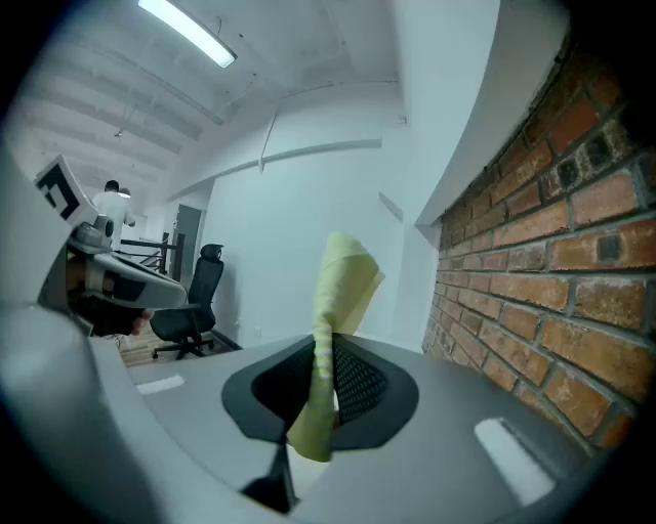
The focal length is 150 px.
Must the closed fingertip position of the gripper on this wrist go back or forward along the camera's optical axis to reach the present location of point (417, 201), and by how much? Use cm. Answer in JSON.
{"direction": "forward", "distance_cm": 55.9}

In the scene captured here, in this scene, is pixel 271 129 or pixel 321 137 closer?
pixel 321 137

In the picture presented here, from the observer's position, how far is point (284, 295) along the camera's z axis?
1245mm

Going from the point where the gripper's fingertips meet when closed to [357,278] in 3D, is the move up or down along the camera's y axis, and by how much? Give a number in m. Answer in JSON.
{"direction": "up", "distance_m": 0.037}

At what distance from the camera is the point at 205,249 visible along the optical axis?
133.5 cm

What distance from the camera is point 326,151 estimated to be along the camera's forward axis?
3.957 feet

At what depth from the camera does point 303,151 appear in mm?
1283

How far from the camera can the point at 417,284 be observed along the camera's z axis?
0.778 meters

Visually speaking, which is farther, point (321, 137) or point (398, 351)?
point (321, 137)

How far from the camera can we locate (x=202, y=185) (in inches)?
82.51

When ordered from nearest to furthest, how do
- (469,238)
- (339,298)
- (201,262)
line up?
1. (339,298)
2. (469,238)
3. (201,262)

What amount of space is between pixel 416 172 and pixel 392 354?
0.897m

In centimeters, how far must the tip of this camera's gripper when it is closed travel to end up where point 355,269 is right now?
5.5

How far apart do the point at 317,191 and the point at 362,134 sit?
621 mm

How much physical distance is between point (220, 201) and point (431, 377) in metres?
2.361

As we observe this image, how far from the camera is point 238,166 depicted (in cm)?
158.4

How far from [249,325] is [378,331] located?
1.218m

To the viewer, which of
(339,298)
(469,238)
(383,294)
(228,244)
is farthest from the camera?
(228,244)

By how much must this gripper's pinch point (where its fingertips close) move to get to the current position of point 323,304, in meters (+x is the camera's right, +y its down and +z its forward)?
(0.004, -0.021, -0.001)

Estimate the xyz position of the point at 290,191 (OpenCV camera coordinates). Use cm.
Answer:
(-32.7, -60.3, 130.6)

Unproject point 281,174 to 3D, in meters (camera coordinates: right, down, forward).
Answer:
(-0.446, -0.827, 1.370)

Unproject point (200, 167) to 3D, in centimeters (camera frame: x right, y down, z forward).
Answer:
(-224.4, -162.6, 203.6)

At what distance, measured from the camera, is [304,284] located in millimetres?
1180

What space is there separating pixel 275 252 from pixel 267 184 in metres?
0.726

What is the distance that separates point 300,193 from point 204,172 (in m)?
2.097

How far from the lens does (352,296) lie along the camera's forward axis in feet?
0.386

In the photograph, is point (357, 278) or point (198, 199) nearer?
point (357, 278)
